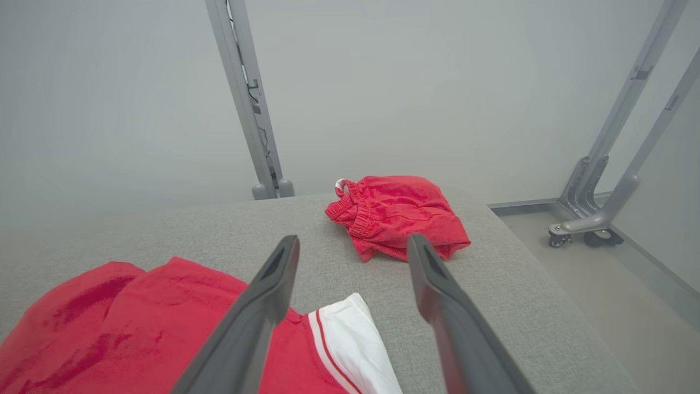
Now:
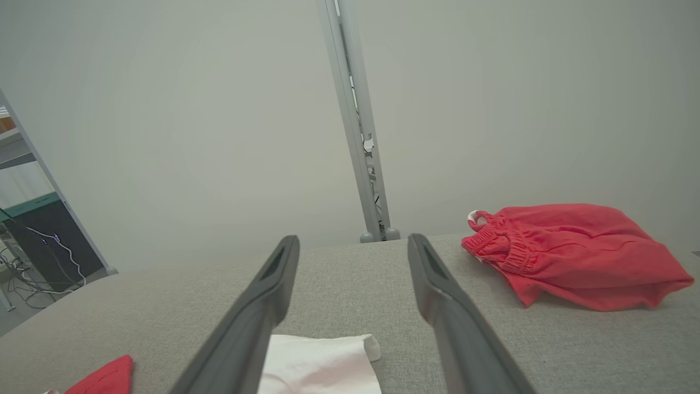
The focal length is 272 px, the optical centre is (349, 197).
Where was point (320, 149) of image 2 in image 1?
[201, 96]
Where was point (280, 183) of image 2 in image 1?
[155, 131]
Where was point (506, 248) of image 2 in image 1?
[354, 217]
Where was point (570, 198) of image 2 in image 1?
[433, 157]
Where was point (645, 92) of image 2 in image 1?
[497, 73]
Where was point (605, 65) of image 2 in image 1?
[471, 44]
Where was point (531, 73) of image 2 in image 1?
[412, 42]
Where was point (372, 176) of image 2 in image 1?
[260, 129]
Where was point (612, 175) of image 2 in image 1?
[464, 140]
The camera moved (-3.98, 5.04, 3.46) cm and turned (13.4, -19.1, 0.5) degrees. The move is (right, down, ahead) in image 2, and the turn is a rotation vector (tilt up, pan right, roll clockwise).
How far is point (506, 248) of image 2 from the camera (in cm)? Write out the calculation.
Match in image 1: (354, 217)
Lens distortion: small
Corrected for the turn = (354, 217) rotated by (-13.4, 19.1, -0.5) degrees = (452, 287)
Disparity in x = 452 - 506 = -54 px
Pixels from centre = 452 - 349 = 103 px
Depth = (focal length * move right - pixels from centre * move ahead) / disparity = (272 * (-3.98) - 103 * 3.46) / (-54) = (-1082.56 - 356.38) / (-54) = -1438.94 / (-54) = 26.6 cm
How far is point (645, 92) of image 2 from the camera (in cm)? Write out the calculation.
Match in image 1: (497, 73)
Lens distortion: too large to triangulate
Depth by eye ~ 52.8 cm
